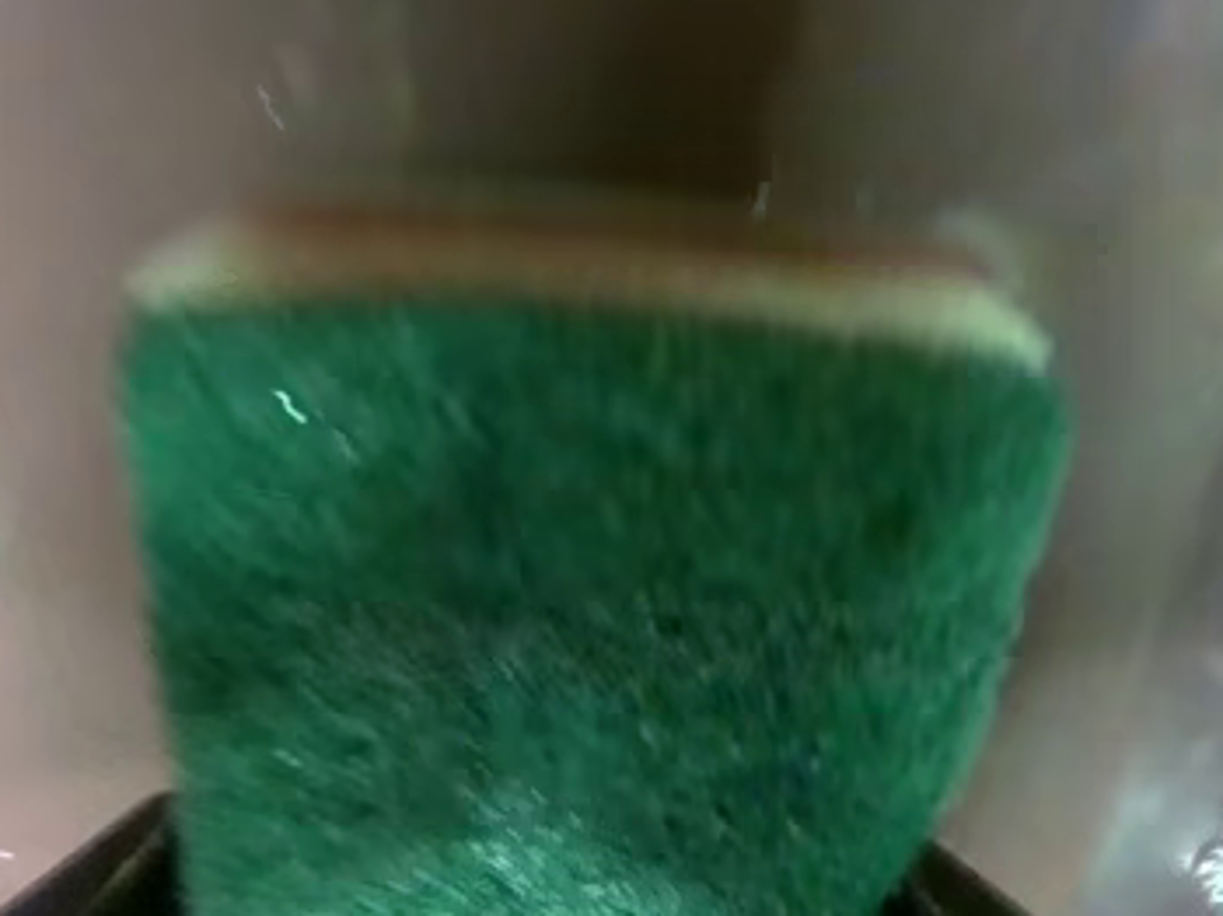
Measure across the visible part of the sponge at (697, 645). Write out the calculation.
Physical span ~ 5.5 cm
Opposite edges: (155, 645), (1008, 645)
Span in the image = 1008 - 155 = 853 px
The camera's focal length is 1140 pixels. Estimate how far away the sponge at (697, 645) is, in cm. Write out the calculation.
Depth = focal length * physical span / span in the image = 1140 * 5.5 / 853 = 7.4 cm
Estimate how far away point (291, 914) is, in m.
0.082
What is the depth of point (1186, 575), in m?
0.098
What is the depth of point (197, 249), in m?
0.091
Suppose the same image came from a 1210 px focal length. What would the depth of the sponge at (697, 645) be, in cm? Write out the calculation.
Depth = focal length * physical span / span in the image = 1210 * 5.5 / 853 = 7.8 cm
